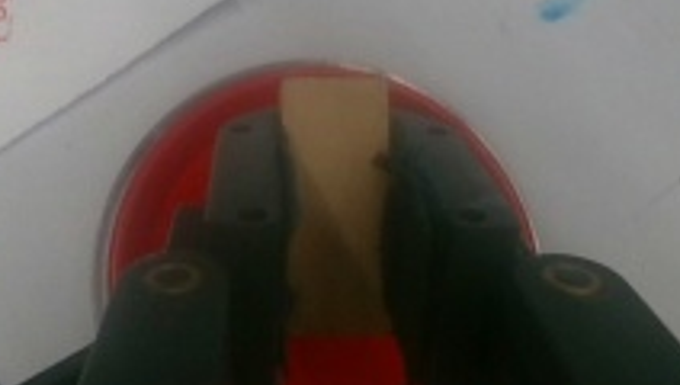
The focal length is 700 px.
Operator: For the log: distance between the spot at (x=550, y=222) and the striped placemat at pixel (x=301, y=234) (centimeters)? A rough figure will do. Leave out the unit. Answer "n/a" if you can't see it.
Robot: n/a
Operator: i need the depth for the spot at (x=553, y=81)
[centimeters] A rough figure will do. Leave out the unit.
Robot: 16
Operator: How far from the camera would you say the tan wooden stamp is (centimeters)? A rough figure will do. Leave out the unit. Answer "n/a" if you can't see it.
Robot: 10
